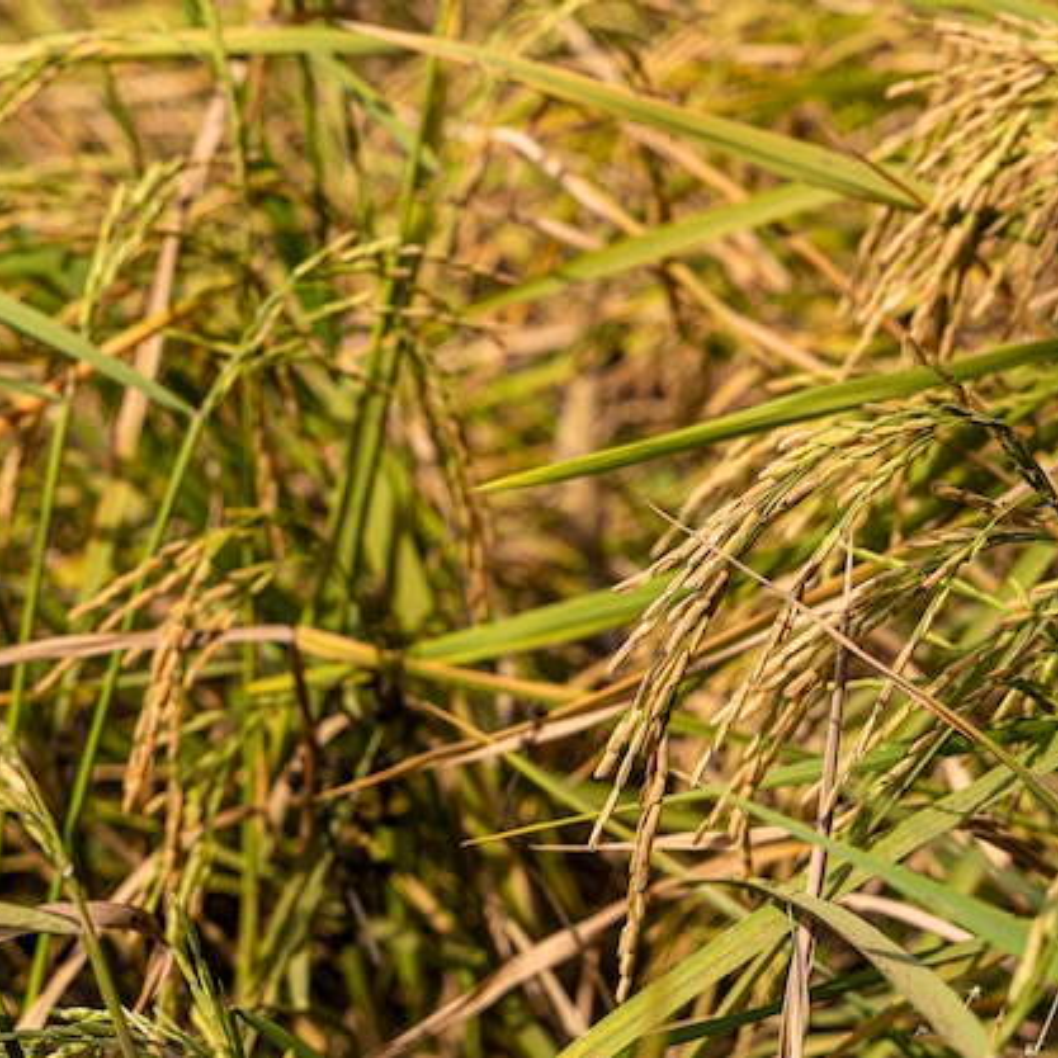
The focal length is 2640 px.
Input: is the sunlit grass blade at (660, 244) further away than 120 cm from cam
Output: no
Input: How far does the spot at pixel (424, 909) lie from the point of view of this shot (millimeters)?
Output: 643 mm
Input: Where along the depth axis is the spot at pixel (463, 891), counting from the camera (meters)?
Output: 0.651 m
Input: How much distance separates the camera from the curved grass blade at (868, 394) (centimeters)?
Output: 51.9 cm
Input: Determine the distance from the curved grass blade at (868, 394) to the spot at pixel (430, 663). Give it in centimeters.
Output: 12.7 cm
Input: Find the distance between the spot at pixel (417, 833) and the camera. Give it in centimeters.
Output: 65.6 cm
